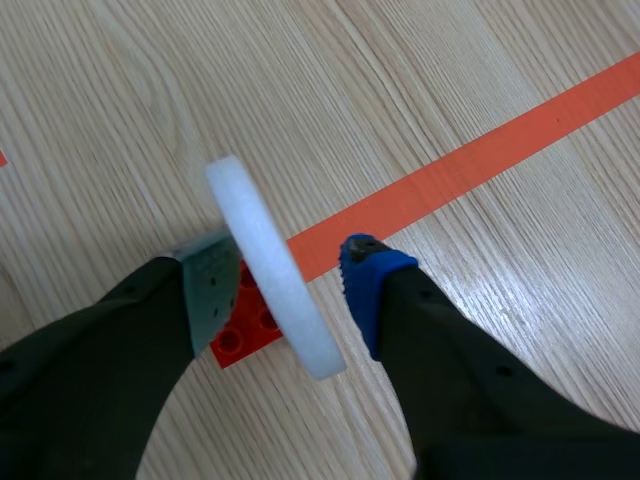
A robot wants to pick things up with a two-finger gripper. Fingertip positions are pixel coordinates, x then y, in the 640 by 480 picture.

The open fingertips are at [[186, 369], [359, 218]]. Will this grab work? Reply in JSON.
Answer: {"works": true}

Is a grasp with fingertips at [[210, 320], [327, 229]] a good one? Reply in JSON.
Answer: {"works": true}

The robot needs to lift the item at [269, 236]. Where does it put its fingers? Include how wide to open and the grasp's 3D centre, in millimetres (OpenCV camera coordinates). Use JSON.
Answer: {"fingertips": [[216, 315], [333, 254]], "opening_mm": 31, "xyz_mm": [-12, 11, 93]}

